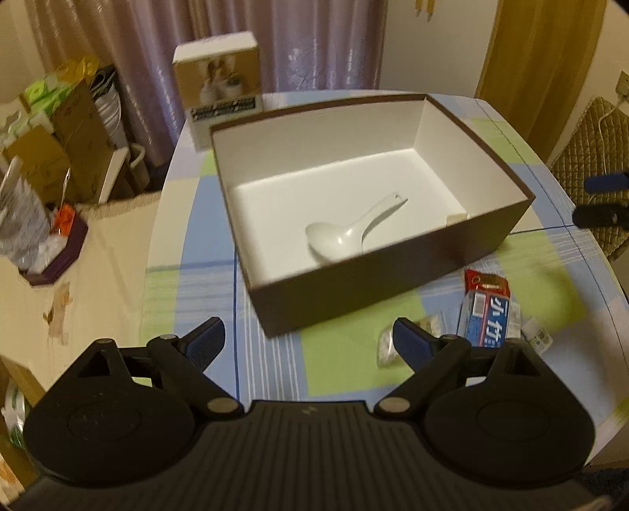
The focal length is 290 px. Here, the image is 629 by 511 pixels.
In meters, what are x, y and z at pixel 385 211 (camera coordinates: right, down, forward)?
(0.105, -0.052, 0.390)

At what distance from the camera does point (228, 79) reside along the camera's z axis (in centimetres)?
39.1

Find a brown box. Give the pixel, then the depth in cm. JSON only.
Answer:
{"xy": [393, 283], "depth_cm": 29.5}

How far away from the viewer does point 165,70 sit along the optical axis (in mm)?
1130

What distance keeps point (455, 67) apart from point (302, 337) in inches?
35.98

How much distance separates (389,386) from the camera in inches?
10.61

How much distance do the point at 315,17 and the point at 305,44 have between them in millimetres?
163

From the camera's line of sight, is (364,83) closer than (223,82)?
No

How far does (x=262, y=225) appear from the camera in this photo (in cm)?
39.2

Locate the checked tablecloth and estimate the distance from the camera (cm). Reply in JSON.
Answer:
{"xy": [346, 354], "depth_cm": 29.3}

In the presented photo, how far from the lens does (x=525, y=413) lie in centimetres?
4.6

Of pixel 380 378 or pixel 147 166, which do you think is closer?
pixel 380 378

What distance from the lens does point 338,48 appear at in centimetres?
123.7

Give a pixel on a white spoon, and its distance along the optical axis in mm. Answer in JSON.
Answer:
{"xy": [346, 236], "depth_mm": 362}

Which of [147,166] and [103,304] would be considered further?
[147,166]

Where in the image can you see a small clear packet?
(387,348)

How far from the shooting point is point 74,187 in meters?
0.769

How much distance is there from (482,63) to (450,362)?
862 millimetres

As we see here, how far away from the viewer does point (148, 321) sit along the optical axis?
310 millimetres

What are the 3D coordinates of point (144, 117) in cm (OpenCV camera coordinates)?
(-91.0, -73.6, 132.2)

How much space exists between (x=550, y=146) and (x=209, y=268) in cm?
124.4
